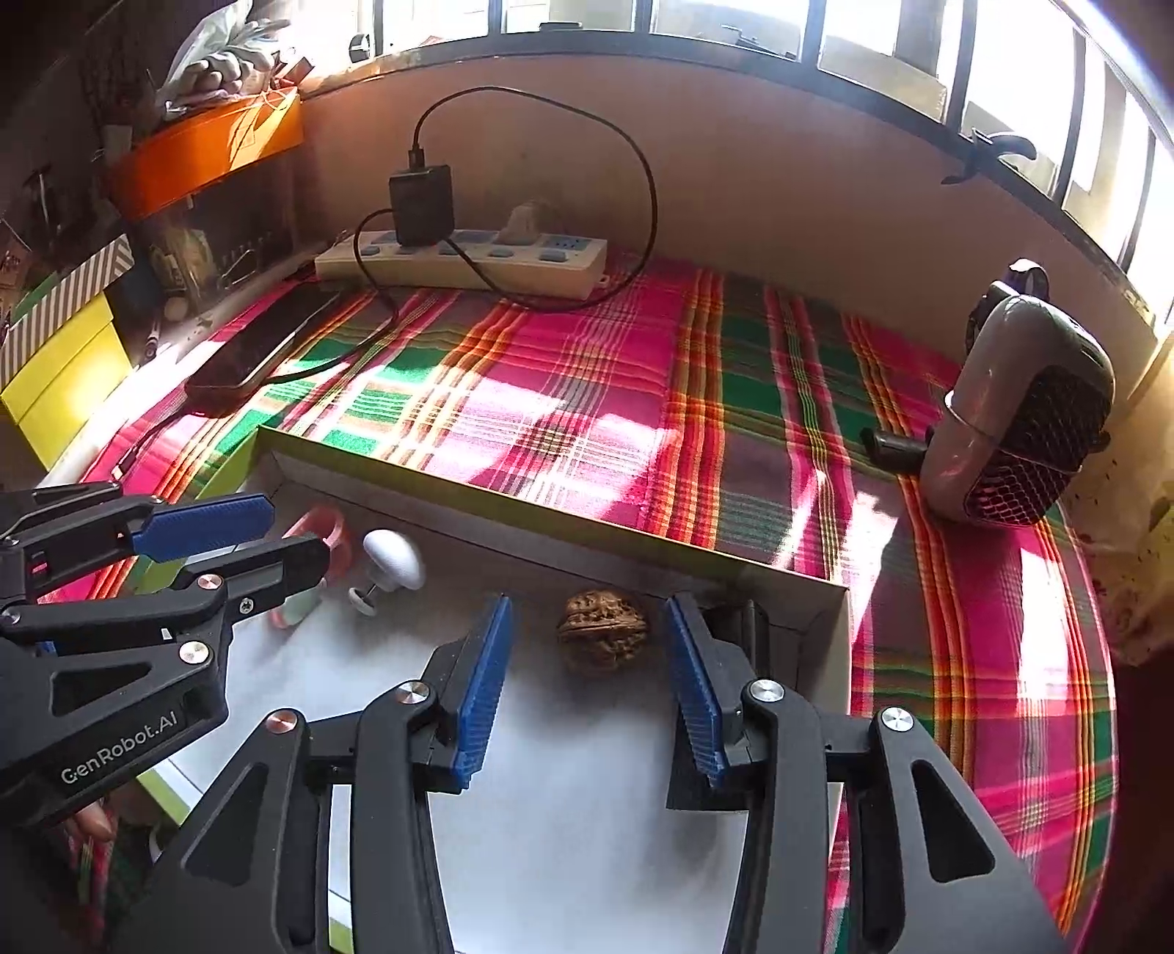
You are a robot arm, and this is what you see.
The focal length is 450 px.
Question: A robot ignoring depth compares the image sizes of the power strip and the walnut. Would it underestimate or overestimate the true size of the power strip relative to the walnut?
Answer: underestimate

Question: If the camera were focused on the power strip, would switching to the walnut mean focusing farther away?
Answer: no

